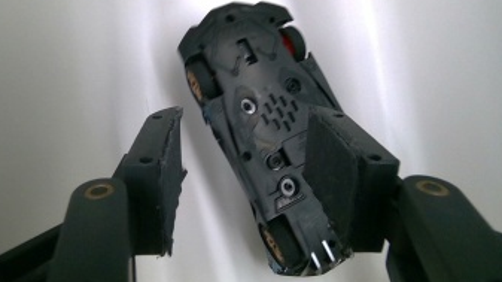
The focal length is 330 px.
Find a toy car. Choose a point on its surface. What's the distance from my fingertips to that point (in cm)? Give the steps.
Where the fingertips would meet: pixel (242, 127), depth ~ 11.2 cm
Toy car: pixel (258, 82), depth ~ 17.4 cm
Forward = object depth - fingertip depth = 17.4 - 11.2 = 6.2 cm
Right of the fingertips ~ 1.3 cm
Down from the fingertips ~ -2.0 cm
Straight-line distance = sqrt(forward**2 + right**2 + down**2) = sqrt(6.2**2 + 1.3**2 + (-2.0)**2) = 6.6 cm
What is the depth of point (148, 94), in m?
0.20
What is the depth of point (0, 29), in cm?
20.0
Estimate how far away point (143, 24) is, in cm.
20.8
